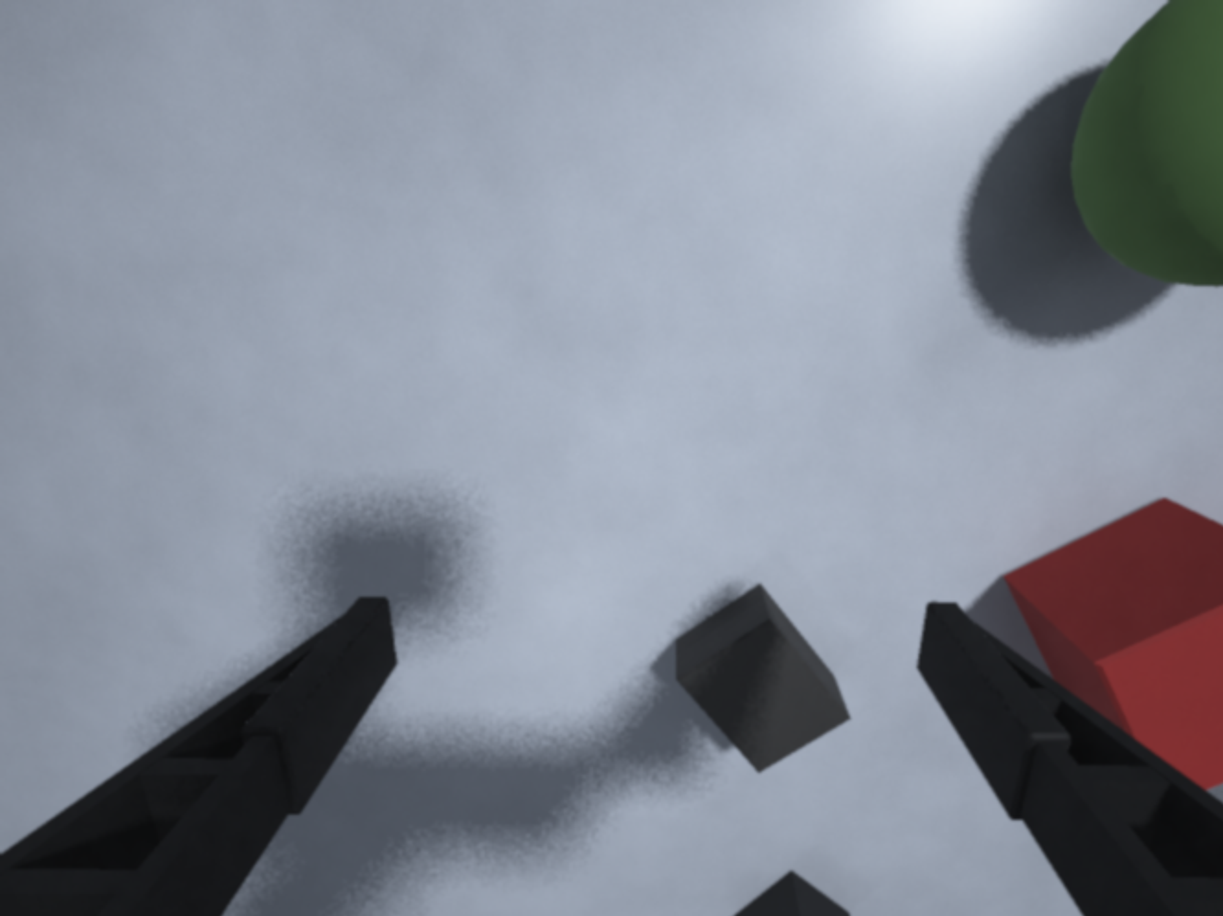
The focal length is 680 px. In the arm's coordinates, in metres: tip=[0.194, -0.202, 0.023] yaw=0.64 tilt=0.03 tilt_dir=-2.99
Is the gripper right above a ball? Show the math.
Ball: at (1209, 144)
Spot straight below the gripper: (665, 495)
Gap right in the image ≈ 0.106 m
Gap up in the image ≈ 0.096 m
Image right, in the arm's axes = (cos(yaw), sin(yaw)) = (cos(0.64), sin(0.64)) = (0.802, 0.597)
Image up, in the arm's axes = (-sin(yaw), cos(yaw)) = (-0.597, 0.802)
Move = gap right * image right + gap up * image up = 0.106 * (0.802, 0.597) + 0.096 * (-0.597, 0.802) = (0.028, 0.140) m
Goal = tip + move = (0.194, -0.202) + (0.028, 0.140) = (0.222, -0.062) m
Distance to move = sqrt(0.028^2 + 0.140^2) = 0.143 m
Lined up (within 0.02 m)? 0.143 >= 0.02, so no
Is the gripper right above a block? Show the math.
Block: at (759, 680)
Spot straight below the gripper: (665, 495)
Gap right in the image ≈ 0.031 m
Gap up in the image ≈ -0.050 m
Image right, in the arm's axes = (cos(yaw), sin(yaw)) = (cos(0.64), sin(0.64)) = (0.802, 0.597)
Image up, in the arm's axes = (-sin(yaw), cos(yaw)) = (-0.597, 0.802)
Move = gap right * image right + gap up * image up = 0.031 * (0.802, 0.597) + (-0.050) * (-0.597, 0.802) = (0.055, -0.022) m
Goal = tip + move = (0.194, -0.202) + (0.055, -0.022) = (0.249, -0.224) m
Distance to move = sqrt(0.055^2 + (-0.022)^2) = 0.059 m
Lined up (within 0.02 m)? 0.059 >= 0.02, so no
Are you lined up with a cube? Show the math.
Cube: at (1183, 637)
Spot straight below the gripper: (665, 495)
Gap right in the image ≈ 0.132 m
Gap up in the image ≈ -0.016 m
Image right, in the arm's axes = (cos(yaw), sin(yaw)) = (cos(0.64), sin(0.64)) = (0.802, 0.597)
Image up, in the arm's axes = (-sin(yaw), cos(yaw)) = (-0.597, 0.802)
Move = gap right * image right + gap up * image up = 0.132 * (0.802, 0.597) + (-0.016) * (-0.597, 0.802) = (0.115, 0.066) m
Goal = tip + move = (0.194, -0.202) + (0.115, 0.066) = (0.309, -0.136) m
Distance to move = sqrt(0.115^2 + 0.066^2) = 0.133 m
Lined up (within 0.02 m)? 0.133 >= 0.02, so no
